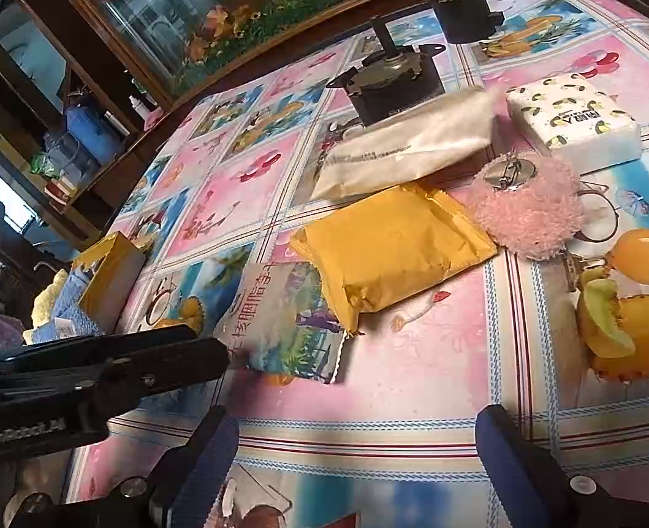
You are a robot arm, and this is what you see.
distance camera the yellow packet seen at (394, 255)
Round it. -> about 16 centimeters
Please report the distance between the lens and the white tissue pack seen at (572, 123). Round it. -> about 15 centimeters
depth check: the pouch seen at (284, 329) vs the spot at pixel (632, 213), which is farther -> the pouch seen at (284, 329)
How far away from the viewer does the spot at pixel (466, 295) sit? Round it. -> about 15 centimeters
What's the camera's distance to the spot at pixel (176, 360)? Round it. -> about 14 centimeters
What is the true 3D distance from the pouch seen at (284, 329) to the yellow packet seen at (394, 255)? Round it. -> about 7 centimeters
